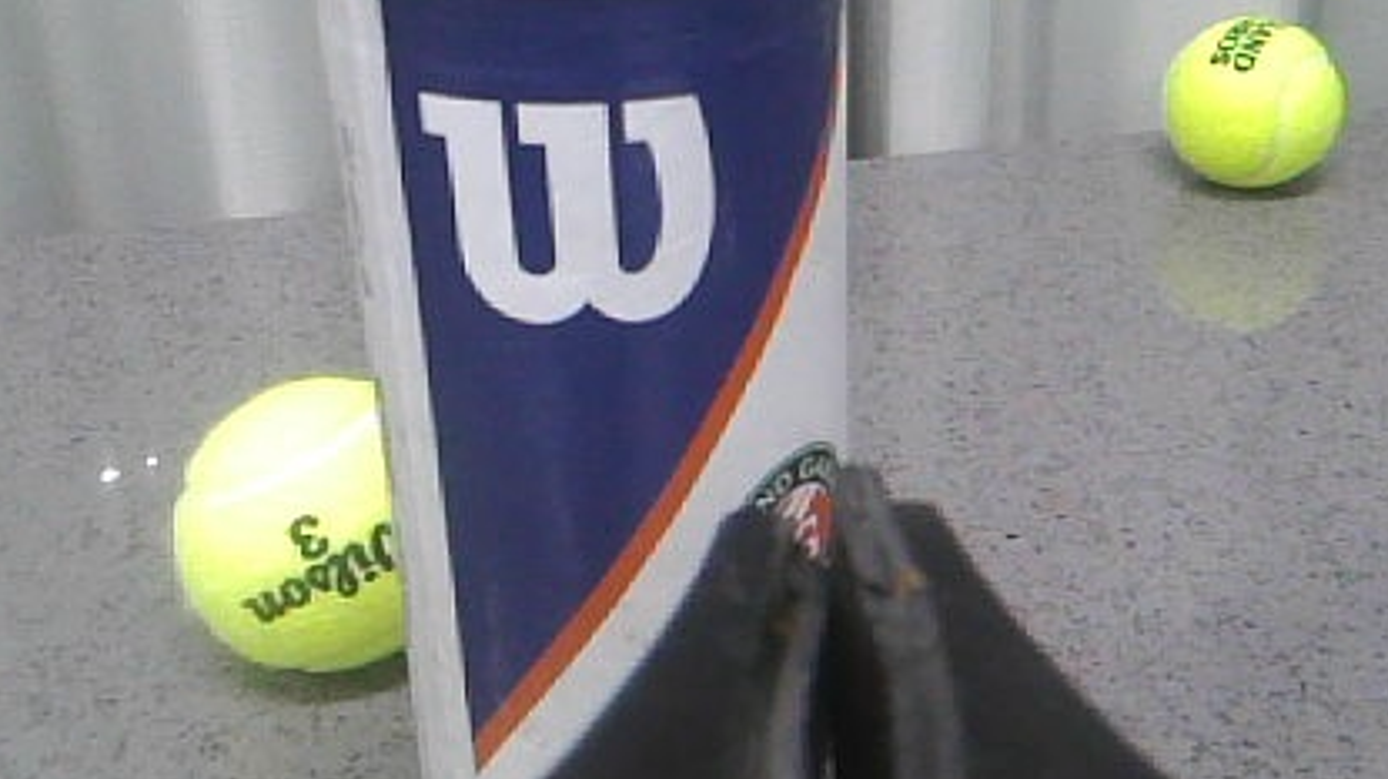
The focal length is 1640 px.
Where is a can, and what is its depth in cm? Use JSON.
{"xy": [576, 11], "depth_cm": 19.1}
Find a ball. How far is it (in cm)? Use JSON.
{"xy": [279, 516], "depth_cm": 35.3}
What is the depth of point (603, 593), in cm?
22.6
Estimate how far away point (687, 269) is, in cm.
20.8
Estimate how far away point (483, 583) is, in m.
0.23
